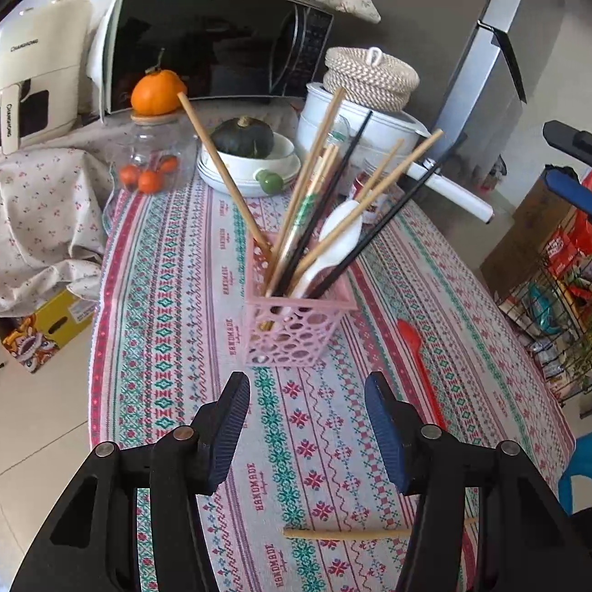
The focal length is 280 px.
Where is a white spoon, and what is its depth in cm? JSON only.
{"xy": [348, 239], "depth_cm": 20.3}
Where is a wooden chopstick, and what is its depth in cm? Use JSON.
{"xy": [201, 132], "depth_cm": 14.6}
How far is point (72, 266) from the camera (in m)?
0.404
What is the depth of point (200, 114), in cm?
44.1
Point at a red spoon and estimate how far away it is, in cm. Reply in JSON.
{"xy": [411, 338], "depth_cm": 33.2}
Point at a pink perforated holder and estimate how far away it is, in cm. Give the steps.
Position in the image: (285, 331)
Opposite edges: (245, 299), (356, 304)
Size in the image = sqrt((356 - 245)**2 + (304 - 299)**2) = 111 px
Actual size ~ 7.8 cm
Distance = focal length * actual size / size in the image = 280 * 7.8 / 111 = 19.7 cm
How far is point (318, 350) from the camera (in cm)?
24.9
